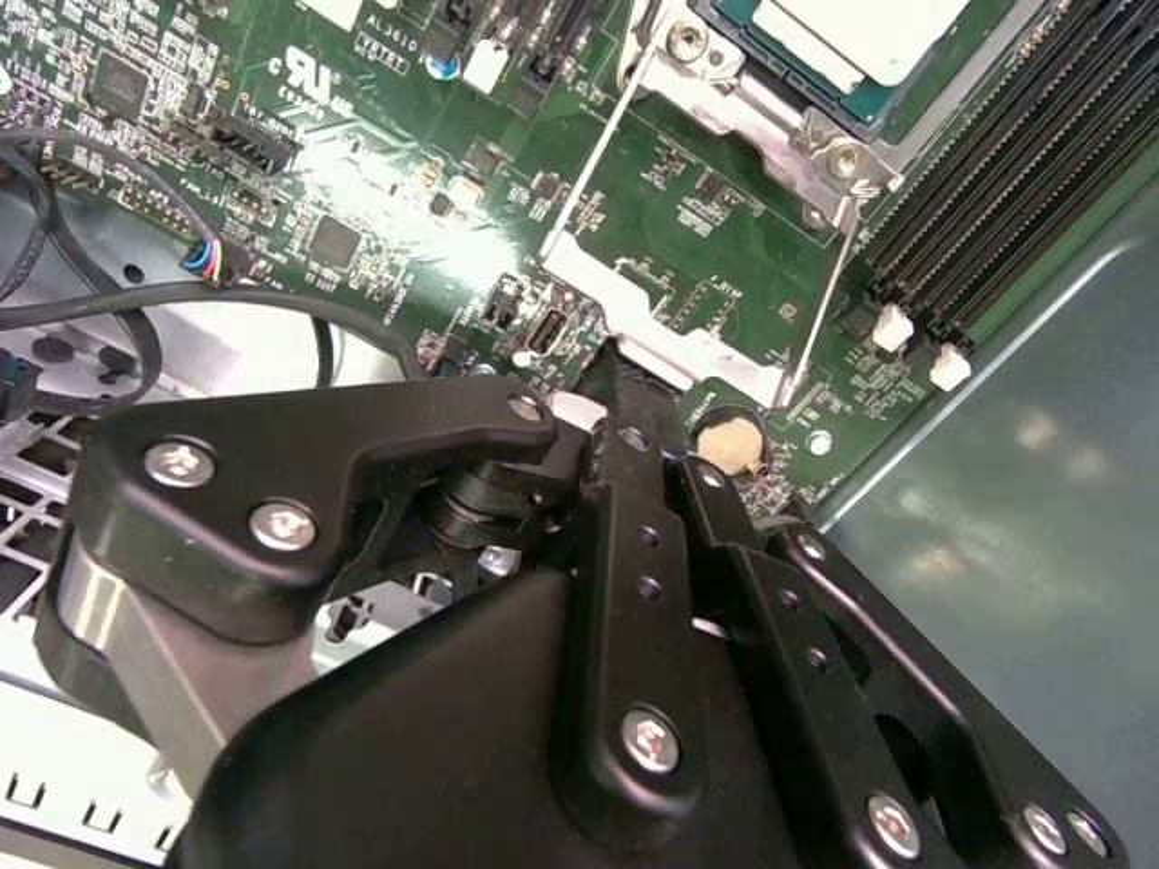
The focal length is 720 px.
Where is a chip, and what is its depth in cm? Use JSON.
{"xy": [335, 243], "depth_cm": 18.7}
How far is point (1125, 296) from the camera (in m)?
0.172
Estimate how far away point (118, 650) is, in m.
0.068
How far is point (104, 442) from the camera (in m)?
0.067
